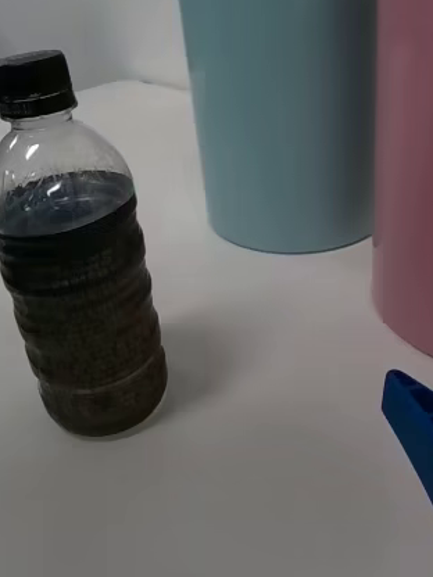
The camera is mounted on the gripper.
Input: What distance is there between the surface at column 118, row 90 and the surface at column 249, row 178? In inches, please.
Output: 25.2
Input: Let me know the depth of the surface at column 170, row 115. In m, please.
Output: 0.759
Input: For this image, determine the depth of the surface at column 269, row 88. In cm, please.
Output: 34.3
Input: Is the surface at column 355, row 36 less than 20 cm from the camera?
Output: No
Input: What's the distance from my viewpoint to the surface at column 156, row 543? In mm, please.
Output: 234
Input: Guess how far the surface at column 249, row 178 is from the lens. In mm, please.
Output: 387
